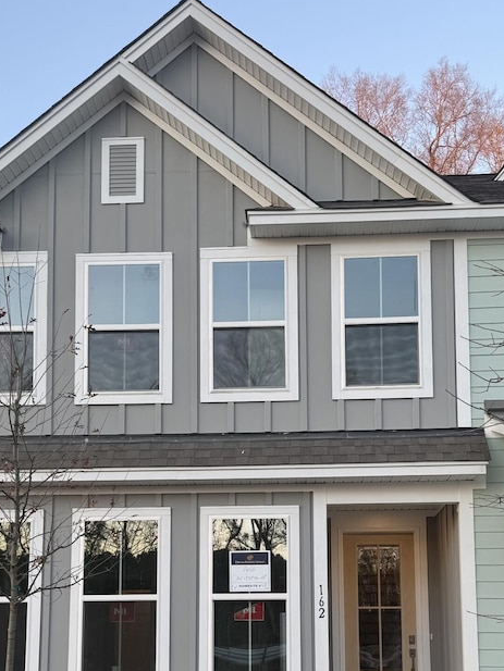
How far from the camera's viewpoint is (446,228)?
38.0ft

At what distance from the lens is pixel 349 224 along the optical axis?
11465mm

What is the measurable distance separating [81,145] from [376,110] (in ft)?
52.1

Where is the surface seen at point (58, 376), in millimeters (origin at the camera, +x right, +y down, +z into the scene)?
(-2105, 449, 11557)

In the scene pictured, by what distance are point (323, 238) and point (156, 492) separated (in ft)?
10.7

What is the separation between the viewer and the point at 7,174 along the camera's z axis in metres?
11.8

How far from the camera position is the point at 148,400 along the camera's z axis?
1148 cm

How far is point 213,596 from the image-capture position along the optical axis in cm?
1108

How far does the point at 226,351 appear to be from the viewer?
11.6 metres

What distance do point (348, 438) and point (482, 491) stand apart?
4.90 ft

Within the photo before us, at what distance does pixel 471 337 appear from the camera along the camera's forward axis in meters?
11.5

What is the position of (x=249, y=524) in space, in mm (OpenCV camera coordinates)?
(-23, 2007, 11281)

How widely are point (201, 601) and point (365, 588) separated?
2599mm

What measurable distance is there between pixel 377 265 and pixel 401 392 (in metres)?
1.40

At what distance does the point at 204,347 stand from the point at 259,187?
73.0 inches

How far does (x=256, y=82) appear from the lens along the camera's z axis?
12296mm

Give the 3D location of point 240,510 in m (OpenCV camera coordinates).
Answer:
(-0.13, 1.86, 11.28)

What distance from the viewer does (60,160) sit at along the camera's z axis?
473 inches
